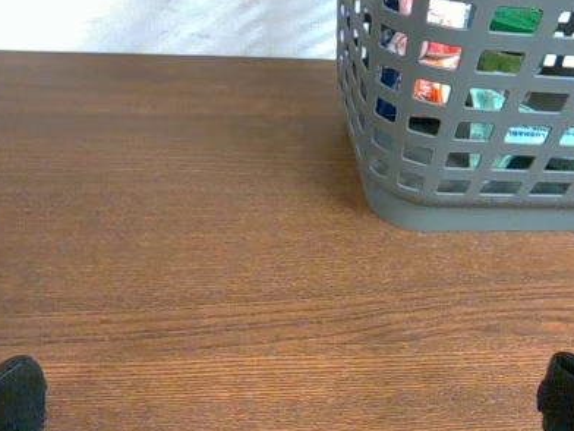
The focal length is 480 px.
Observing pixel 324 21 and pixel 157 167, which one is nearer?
pixel 157 167

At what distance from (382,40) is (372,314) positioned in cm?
16.7

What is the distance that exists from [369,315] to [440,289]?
56 millimetres

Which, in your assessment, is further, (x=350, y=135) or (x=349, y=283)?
(x=350, y=135)

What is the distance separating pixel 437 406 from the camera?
254 mm

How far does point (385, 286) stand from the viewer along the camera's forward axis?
31.8cm

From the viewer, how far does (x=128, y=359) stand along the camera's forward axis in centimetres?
26.9

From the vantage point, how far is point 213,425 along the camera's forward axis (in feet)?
0.79

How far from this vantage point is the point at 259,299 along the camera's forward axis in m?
0.30

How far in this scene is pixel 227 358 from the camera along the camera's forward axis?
27.2 centimetres

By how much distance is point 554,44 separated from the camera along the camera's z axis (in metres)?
0.24

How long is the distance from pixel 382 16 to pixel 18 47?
50.5 centimetres

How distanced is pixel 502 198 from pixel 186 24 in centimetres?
42.6

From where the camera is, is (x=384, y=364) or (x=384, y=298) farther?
(x=384, y=298)

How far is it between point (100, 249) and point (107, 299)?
4.6 cm

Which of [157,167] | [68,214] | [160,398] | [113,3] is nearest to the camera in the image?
[160,398]

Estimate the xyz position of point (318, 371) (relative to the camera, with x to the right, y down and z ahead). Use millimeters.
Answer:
(18, 88, 268)

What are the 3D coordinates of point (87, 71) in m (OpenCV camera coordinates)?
(-0.226, -0.164, 0.548)

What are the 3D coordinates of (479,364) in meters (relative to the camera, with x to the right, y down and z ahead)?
(0.114, 0.088, 0.274)

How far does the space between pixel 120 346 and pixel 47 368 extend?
0.04m

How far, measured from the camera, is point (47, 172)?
0.40 m

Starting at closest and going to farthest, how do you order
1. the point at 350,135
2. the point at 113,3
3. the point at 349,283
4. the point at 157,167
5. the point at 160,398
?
the point at 160,398, the point at 349,283, the point at 157,167, the point at 350,135, the point at 113,3

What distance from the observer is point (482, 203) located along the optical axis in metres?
0.33
